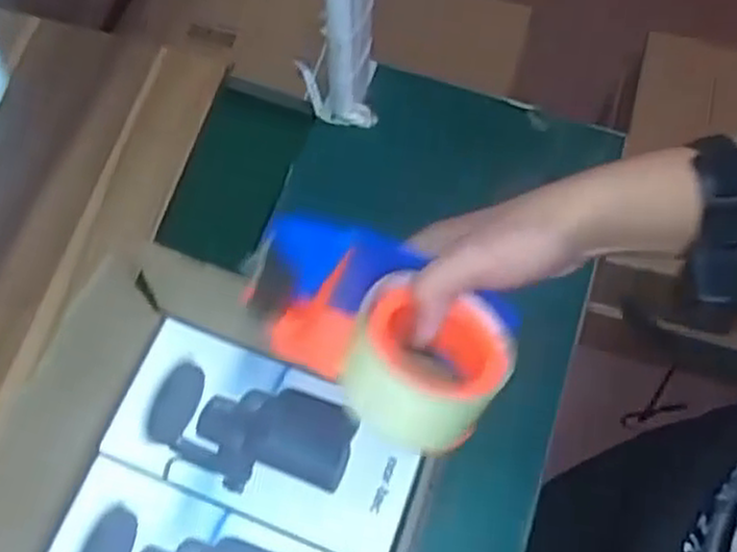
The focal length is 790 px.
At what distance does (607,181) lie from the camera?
1.429 ft

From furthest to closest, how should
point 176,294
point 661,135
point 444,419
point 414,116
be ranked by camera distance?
point 661,135 → point 414,116 → point 176,294 → point 444,419

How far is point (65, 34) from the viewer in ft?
2.864

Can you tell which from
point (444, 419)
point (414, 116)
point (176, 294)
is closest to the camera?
point (444, 419)

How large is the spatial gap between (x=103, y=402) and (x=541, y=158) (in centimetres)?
54.1

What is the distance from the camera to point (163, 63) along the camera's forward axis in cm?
89.6

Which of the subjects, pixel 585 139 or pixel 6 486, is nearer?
pixel 6 486

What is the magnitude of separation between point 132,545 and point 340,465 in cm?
16.0

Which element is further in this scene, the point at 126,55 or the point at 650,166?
the point at 126,55

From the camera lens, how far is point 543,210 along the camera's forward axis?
43.8 centimetres

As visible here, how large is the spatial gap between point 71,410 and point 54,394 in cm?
1.9

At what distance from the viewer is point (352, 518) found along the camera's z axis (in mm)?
602

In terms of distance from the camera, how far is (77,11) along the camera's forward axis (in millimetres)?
1423

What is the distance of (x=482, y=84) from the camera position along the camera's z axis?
1681 millimetres

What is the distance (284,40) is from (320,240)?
4.194ft

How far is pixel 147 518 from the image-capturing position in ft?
1.933

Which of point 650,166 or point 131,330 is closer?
point 650,166

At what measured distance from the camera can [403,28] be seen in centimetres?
149.3

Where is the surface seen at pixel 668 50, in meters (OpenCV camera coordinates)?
(0.526, -0.398, 1.390)

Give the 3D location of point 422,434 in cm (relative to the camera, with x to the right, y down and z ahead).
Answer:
(2.7, 7.9, 40.7)

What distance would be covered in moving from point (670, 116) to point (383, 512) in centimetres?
122.1

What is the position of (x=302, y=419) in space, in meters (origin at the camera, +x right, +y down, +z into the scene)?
(-0.051, 0.109, 0.622)

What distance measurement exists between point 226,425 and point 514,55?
122.2 centimetres
